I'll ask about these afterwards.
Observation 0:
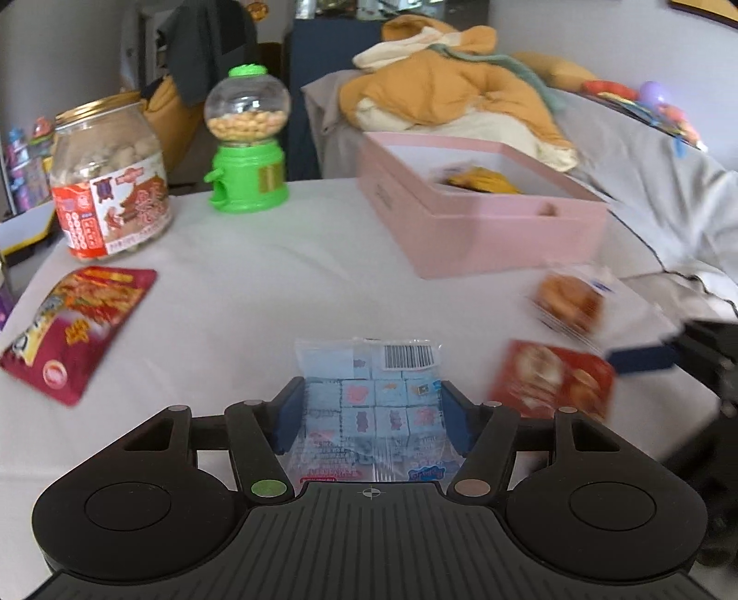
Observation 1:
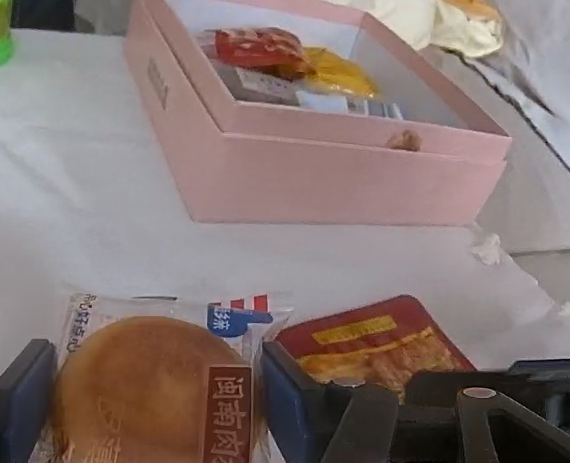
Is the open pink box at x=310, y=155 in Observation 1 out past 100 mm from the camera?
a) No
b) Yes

b)

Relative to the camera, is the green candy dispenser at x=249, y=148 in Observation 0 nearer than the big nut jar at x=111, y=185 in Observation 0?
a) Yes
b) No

b)

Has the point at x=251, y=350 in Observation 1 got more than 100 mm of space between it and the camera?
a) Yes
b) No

a)

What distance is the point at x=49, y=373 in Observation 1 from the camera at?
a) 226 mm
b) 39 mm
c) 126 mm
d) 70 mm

c)

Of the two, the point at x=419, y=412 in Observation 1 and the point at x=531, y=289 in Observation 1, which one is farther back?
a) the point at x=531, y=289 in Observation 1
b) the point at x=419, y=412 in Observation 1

a)

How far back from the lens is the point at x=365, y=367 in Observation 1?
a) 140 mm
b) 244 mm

b)

